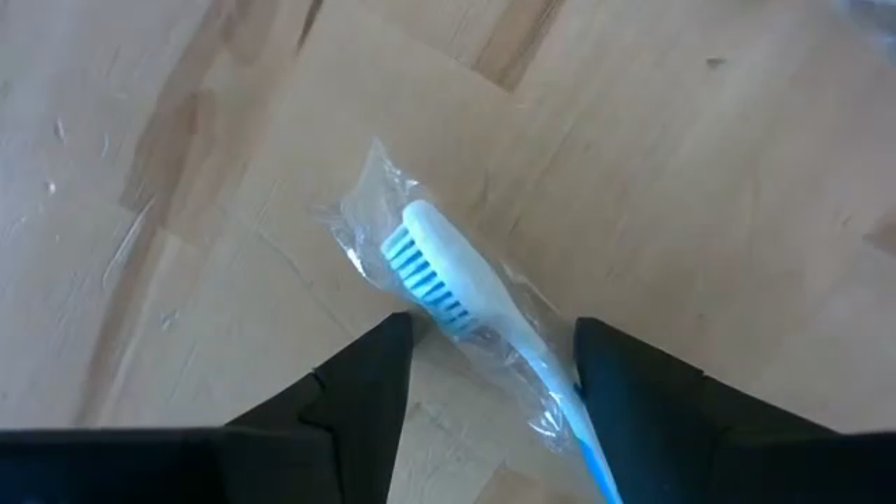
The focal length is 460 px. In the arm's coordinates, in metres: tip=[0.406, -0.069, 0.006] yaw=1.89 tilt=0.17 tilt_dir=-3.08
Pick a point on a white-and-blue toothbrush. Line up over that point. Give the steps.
White-and-blue toothbrush: pixel (455, 286)
Where the gripper would land: (493, 335)
Offset right in the picture ≈ -0.010 m
Offset up in the picture ≈ 0.016 m
Picture right, in the arm's axes = (cos(yaw), sin(yaw)) = (cos(1.89), sin(1.89)) = (-0.314, 0.949)
Picture up, in the arm's axes = (-sin(yaw), cos(yaw)) = (-0.949, -0.314)
Move = offset right × picture right + offset up × picture up = -0.010 × (-0.314, 0.949) + 0.016 × (-0.949, -0.314) = (-0.012, -0.015) m
Target = tip + move = (0.406, -0.069) + (-0.012, -0.015) = (0.394, -0.084) m
Distance to move = √((-0.012)² + (-0.015)²) = 0.019 m
Already lined up (within 0.02 m)? 0.019 < 0.02, so yes
